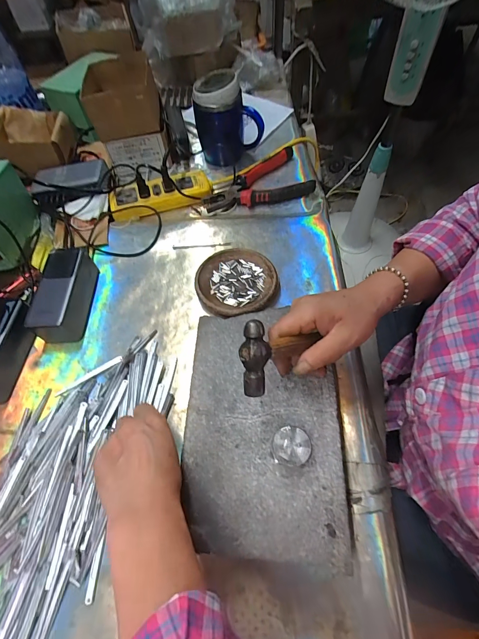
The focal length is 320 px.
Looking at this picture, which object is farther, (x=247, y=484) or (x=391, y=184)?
(x=391, y=184)

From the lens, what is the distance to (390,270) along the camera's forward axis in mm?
343

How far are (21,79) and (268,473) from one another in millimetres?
829

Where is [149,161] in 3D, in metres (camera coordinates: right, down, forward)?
(-0.172, -0.301, 0.610)

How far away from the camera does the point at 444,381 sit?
0.272 meters

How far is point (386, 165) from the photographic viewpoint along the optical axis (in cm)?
84.0

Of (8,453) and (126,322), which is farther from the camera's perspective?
(126,322)

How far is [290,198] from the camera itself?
1.864ft

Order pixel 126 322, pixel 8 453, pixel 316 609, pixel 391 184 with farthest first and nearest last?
pixel 391 184 → pixel 126 322 → pixel 8 453 → pixel 316 609

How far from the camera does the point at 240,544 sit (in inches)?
10.72

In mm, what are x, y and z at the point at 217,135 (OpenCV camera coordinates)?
(-39, -326, 569)

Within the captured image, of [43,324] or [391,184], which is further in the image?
[391,184]

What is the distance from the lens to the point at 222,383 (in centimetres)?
34.3

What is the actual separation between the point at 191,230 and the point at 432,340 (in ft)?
1.250

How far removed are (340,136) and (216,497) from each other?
1.534m

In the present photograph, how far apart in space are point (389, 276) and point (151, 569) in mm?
327

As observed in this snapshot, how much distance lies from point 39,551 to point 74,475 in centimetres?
7.1

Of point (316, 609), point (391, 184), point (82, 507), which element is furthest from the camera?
point (391, 184)

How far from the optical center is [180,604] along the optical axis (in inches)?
7.15

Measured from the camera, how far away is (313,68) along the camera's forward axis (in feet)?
3.043

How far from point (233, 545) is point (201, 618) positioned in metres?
0.096

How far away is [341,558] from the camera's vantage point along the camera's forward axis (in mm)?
263

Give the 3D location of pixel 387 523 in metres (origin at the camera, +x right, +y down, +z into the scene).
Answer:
(0.148, 0.204, 0.320)
